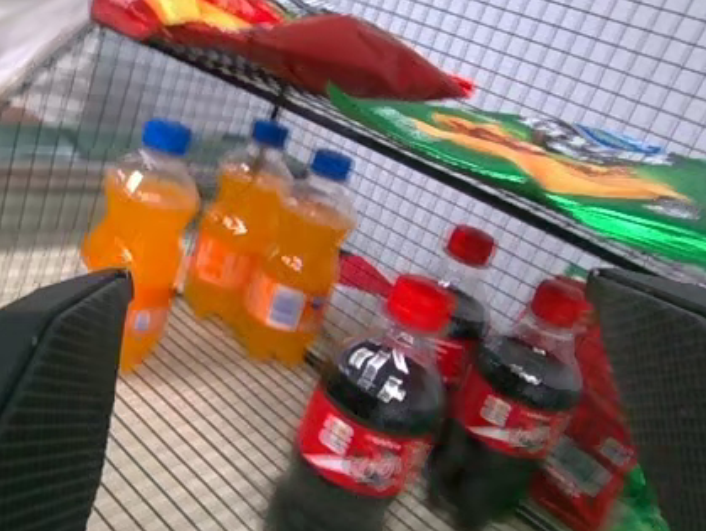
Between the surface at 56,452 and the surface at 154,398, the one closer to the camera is the surface at 56,452.
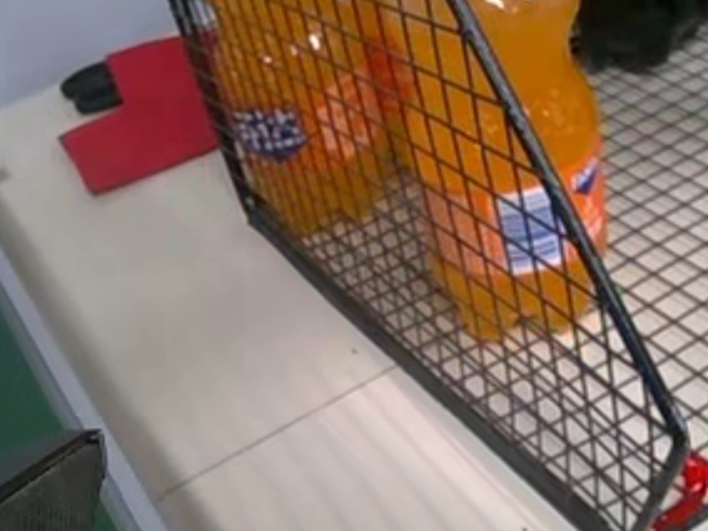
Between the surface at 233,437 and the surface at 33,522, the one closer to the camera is the surface at 33,522.
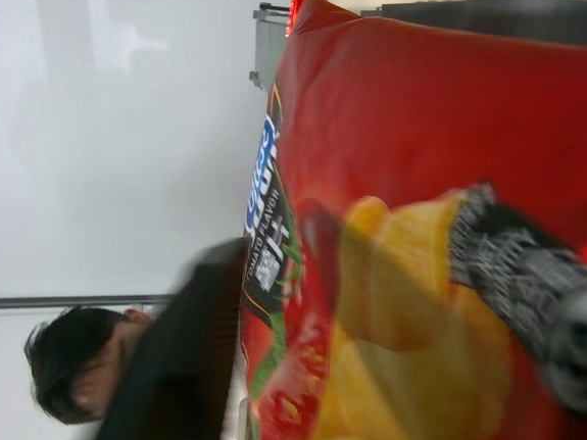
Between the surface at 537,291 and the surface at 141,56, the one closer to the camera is the surface at 537,291.
